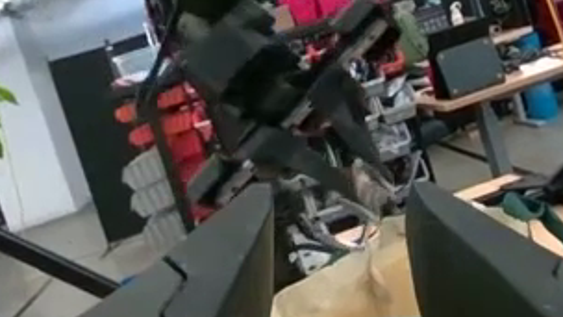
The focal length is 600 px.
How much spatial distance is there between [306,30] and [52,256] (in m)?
1.685

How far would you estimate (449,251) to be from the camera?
86mm

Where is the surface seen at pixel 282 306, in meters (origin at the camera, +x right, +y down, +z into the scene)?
(0.001, 0.087, 0.366)

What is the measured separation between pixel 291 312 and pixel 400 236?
0.103m

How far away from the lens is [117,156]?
12.808ft

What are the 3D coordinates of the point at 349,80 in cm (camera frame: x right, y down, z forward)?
(4.5, -5.3, 40.2)

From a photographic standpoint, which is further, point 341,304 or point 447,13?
point 447,13

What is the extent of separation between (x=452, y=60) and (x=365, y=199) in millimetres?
1934

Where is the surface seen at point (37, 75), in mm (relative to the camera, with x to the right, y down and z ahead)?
(-2004, -687, 4874)

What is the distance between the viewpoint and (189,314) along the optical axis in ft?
0.206

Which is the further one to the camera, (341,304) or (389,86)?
(389,86)

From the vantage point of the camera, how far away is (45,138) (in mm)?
4870

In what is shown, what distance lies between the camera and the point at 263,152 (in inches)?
15.21

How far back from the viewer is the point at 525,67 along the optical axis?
230.1 centimetres

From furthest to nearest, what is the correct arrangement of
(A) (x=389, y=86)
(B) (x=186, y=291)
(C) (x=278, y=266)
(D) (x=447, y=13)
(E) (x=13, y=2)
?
(E) (x=13, y=2) → (D) (x=447, y=13) → (A) (x=389, y=86) → (C) (x=278, y=266) → (B) (x=186, y=291)

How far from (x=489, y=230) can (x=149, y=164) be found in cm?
272.2

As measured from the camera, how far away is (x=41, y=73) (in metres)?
4.878

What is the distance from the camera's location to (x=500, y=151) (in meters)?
2.548

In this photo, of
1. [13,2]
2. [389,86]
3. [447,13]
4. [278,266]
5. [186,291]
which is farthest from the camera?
[13,2]

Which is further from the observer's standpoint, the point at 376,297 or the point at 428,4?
the point at 428,4

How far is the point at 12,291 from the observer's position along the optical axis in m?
3.813

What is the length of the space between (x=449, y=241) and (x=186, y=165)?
99.16 inches
